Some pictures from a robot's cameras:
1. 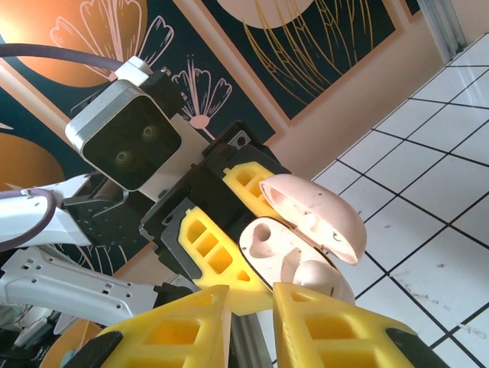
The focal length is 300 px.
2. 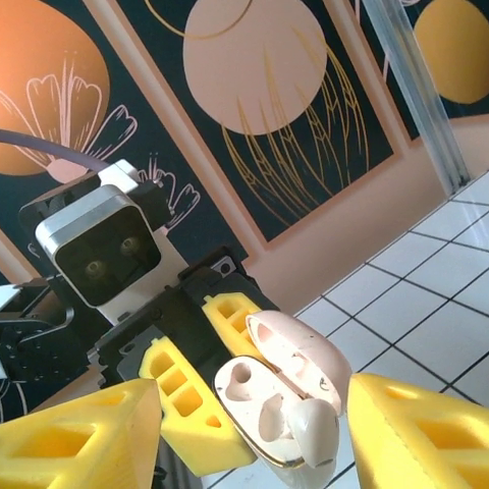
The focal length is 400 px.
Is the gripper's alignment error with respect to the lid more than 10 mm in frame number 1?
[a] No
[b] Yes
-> [b]
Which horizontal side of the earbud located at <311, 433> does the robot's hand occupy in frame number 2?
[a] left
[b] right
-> [a]
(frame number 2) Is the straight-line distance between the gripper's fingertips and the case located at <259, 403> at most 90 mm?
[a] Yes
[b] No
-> [a]
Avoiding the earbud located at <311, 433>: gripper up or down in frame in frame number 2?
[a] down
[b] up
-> [b]
